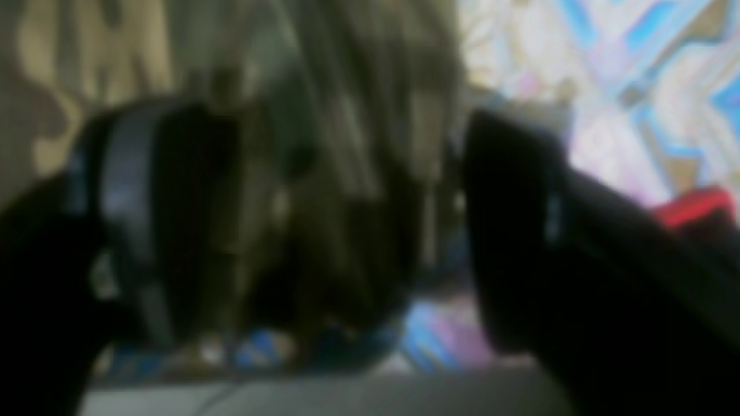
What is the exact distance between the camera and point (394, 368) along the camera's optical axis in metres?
0.204

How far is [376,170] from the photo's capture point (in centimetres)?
15.3

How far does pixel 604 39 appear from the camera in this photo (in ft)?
0.647

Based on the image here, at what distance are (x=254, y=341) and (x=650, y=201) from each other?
5.83 inches

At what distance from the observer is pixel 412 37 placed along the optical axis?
0.496 feet

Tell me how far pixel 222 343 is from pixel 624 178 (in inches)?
5.80

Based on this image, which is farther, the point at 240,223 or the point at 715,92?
the point at 715,92

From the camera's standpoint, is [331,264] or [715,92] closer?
[331,264]

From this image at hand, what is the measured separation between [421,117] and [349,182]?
0.085 feet

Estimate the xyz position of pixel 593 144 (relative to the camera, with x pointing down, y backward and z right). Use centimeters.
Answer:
(-2.2, -20.6, 7.5)

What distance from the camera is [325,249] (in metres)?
0.156

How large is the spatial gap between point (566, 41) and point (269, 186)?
0.363 ft

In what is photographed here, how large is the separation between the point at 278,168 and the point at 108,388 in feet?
0.286

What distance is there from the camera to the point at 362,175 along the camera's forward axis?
0.498 ft

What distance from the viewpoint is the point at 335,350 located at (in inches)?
7.66

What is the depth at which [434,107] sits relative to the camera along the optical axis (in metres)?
0.158

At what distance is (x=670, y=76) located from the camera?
21.0cm

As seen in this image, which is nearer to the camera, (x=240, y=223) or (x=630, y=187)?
(x=240, y=223)

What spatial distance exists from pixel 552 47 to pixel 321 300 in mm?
108

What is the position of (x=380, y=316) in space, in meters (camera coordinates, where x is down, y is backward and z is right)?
(0.034, -0.192, 0.003)

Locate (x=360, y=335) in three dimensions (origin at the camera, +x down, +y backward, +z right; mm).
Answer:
(41, -195, -4)
